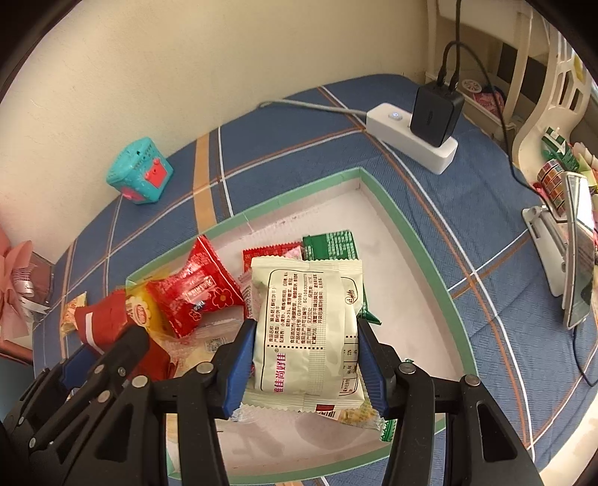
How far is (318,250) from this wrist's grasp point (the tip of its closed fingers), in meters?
0.068

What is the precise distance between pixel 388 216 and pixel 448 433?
17.5 centimetres

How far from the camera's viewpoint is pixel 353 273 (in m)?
0.131

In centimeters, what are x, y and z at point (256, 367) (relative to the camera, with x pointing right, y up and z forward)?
(-2.2, -5.0, 10.1)

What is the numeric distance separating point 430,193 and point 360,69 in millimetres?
316

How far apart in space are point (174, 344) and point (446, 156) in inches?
12.89

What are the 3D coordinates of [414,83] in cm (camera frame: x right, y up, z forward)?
(21.6, 34.9, 30.3)

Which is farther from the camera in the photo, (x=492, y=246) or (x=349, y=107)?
(x=349, y=107)

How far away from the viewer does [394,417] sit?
0.063 m

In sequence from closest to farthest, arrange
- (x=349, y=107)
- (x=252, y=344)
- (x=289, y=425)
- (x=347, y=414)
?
(x=252, y=344), (x=347, y=414), (x=289, y=425), (x=349, y=107)

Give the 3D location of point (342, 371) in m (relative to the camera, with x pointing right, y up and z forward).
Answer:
(0.019, -0.052, 0.101)

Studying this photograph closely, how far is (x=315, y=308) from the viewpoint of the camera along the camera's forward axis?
0.363 feet

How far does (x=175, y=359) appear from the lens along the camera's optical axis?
152mm

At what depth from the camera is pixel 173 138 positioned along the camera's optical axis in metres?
0.318

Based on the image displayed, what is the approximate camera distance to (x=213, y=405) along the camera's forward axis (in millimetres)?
62

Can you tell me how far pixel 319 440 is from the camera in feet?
0.478

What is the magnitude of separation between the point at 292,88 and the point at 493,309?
17.17 inches

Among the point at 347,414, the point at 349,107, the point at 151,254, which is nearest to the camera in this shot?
the point at 347,414

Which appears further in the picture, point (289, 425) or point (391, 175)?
point (391, 175)

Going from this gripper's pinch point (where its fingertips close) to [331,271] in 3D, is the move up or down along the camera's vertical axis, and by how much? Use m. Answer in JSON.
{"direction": "up", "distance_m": 0.032}

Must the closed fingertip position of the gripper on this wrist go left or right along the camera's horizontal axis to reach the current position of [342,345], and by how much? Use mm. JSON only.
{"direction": "right", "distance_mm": 18}

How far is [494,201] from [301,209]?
8.86 inches

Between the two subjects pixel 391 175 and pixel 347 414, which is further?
pixel 391 175

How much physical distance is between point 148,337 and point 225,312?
86 millimetres

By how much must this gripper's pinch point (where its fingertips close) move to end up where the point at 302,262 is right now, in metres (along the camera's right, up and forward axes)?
(-0.001, 0.037, 0.001)

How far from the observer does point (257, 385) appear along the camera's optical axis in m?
0.099

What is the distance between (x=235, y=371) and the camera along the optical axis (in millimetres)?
78
